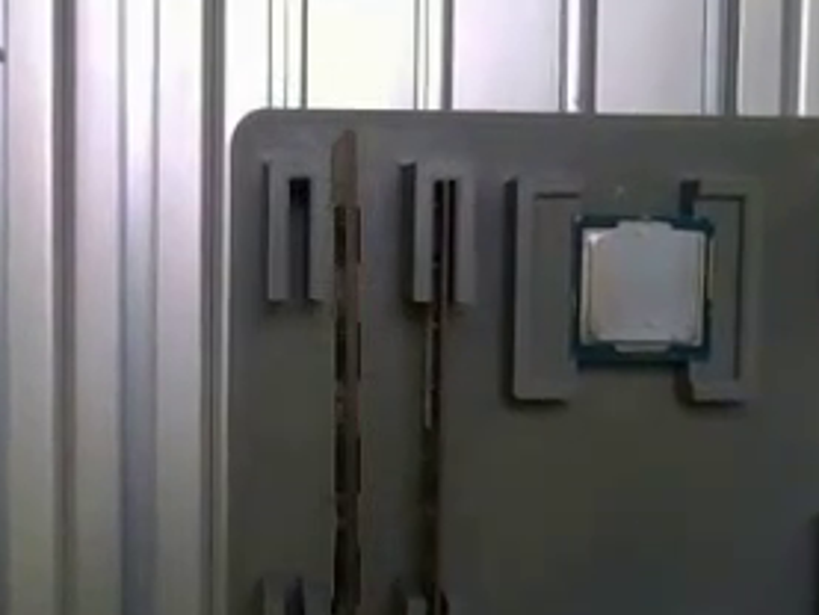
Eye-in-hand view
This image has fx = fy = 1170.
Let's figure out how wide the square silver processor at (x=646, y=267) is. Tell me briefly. About 0.032m.
